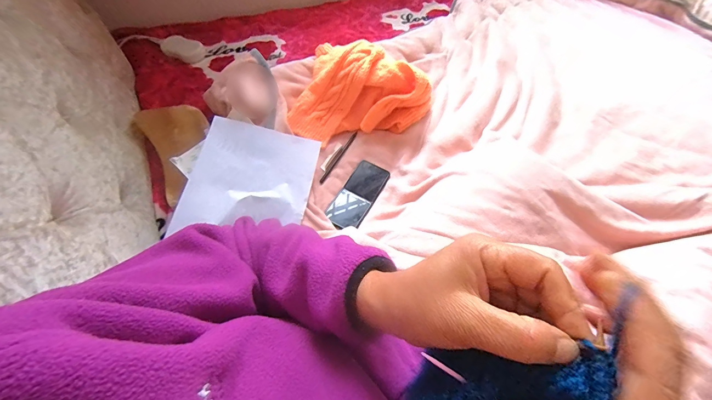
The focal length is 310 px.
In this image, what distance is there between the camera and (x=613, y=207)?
23.29 inches

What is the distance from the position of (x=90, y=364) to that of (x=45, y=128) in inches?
16.79

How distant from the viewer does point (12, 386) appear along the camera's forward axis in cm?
11.2

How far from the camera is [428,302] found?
17.4 centimetres

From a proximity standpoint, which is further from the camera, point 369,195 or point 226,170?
point 369,195

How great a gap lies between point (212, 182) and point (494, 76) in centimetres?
71.2

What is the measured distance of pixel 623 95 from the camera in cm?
80.2

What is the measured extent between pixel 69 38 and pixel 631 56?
1.346 meters

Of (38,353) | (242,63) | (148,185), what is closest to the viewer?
(38,353)

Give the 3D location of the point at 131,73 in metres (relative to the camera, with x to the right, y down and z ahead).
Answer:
(-0.546, -0.308, 0.757)

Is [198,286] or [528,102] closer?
[198,286]

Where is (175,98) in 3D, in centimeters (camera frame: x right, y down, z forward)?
(-43.7, -24.6, 75.2)

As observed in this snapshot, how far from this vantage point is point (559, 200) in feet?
1.814

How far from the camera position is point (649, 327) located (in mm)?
137

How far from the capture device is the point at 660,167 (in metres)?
0.695

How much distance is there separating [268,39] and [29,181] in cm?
71.0

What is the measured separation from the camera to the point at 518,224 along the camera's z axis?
486 mm

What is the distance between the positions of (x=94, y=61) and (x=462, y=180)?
0.743 metres

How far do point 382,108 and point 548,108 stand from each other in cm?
41.9

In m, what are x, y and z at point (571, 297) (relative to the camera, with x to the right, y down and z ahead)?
(0.110, 0.050, 0.159)

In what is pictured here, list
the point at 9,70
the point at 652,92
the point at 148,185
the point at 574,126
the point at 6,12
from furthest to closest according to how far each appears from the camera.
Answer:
the point at 652,92 → the point at 574,126 → the point at 148,185 → the point at 6,12 → the point at 9,70

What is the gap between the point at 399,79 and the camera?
621 millimetres

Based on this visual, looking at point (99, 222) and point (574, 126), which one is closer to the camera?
point (99, 222)
